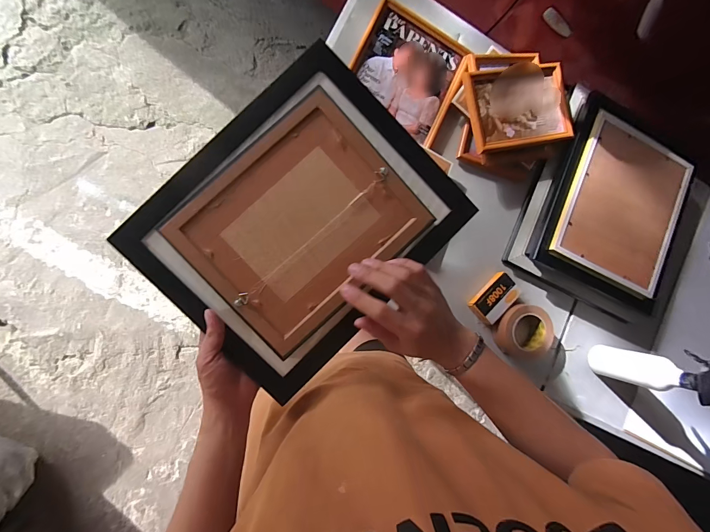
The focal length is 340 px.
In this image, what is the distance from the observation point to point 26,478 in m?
1.134

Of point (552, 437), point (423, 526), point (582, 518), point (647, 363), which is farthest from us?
point (647, 363)

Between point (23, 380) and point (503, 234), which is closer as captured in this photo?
point (503, 234)

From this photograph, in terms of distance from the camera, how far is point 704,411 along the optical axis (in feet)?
3.311

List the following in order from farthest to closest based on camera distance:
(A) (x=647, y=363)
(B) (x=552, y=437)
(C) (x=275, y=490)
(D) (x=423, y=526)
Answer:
(A) (x=647, y=363)
(B) (x=552, y=437)
(C) (x=275, y=490)
(D) (x=423, y=526)

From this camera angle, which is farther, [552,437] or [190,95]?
[190,95]

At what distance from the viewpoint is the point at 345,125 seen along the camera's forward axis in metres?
0.414

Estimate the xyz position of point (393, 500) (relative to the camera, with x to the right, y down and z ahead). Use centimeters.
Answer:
(3.0, 18.1, 26.3)

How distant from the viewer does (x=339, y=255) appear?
421 millimetres

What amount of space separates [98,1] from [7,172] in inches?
28.60

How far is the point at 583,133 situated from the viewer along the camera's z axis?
751mm

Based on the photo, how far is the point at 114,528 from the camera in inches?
50.17

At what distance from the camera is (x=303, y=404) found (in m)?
0.451

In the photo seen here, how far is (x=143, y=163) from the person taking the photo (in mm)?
1311

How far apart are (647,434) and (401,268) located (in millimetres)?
913

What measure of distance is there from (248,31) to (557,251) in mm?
1439

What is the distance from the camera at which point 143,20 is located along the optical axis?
131.8 centimetres

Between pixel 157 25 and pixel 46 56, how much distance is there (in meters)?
0.412

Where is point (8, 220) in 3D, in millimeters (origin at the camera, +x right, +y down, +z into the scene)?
(-1227, -161, 1206)

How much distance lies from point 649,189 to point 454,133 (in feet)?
1.465

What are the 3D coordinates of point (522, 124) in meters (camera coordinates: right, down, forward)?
(0.360, -0.305, 0.730)

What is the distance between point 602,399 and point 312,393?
2.512 ft

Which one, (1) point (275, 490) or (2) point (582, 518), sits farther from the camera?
(1) point (275, 490)
